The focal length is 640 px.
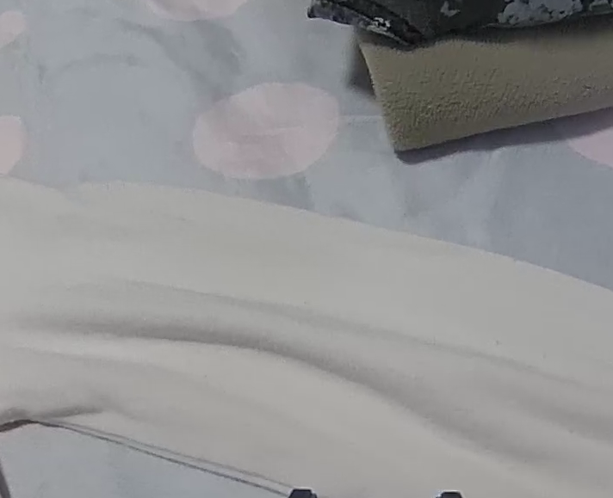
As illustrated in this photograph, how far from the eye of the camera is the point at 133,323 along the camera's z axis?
25.2 cm

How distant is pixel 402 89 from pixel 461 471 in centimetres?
15.5

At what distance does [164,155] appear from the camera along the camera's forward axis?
1.013 feet

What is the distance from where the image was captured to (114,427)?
229 millimetres

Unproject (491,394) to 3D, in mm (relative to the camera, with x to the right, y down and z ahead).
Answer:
(63, 49, 211)

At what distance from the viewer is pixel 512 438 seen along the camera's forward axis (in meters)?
0.20

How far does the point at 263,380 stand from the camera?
23.1 cm

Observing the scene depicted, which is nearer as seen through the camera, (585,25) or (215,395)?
(215,395)

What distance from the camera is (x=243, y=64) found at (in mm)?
341

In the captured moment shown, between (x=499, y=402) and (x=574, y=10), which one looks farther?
(x=574, y=10)

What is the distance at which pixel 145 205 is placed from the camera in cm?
28.9

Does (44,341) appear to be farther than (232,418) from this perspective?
Yes

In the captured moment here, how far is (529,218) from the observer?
0.843ft

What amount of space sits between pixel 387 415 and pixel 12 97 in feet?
1.00

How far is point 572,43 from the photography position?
0.27m

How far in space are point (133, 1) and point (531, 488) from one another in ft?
1.24

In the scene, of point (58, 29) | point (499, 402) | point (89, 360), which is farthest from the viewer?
point (58, 29)

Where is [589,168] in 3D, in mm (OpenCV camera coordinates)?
(125, -40, 269)

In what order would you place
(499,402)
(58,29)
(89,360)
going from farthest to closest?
(58,29)
(89,360)
(499,402)

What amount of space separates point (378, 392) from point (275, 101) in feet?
0.54

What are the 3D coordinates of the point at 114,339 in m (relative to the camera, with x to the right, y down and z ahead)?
(-0.079, 0.035, 0.253)

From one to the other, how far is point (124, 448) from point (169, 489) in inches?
0.98

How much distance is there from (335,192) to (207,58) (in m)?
0.13
